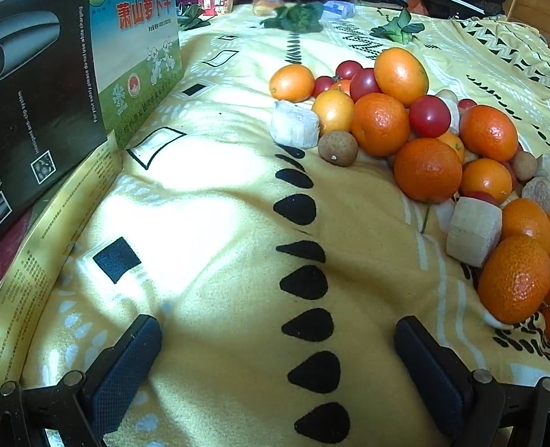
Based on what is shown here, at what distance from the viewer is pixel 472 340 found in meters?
0.084

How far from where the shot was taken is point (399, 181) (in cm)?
14.8

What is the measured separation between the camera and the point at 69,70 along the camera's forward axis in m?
0.087

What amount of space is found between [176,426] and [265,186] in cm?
10.4

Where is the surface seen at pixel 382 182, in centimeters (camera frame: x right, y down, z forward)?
(6.2, -2.5, 15.3)

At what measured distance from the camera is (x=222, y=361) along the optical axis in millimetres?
83

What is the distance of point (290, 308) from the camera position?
95 millimetres

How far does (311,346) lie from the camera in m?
0.085

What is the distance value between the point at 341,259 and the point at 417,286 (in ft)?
0.113

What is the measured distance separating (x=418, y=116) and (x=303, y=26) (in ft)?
1.503

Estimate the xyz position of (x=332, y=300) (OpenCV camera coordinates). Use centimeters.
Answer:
(2.1, 2.8, 9.6)

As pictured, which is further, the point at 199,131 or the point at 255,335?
the point at 199,131

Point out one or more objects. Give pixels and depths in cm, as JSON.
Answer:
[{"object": "pale cut chunk", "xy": [473, 230], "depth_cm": 10.7}]

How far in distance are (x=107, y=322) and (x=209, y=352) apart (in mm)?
47

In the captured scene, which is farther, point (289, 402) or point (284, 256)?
point (284, 256)

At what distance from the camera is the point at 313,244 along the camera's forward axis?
110 mm

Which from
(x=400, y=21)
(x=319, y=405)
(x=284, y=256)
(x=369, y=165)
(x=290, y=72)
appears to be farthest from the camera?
(x=400, y=21)

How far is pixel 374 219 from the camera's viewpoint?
0.127 metres
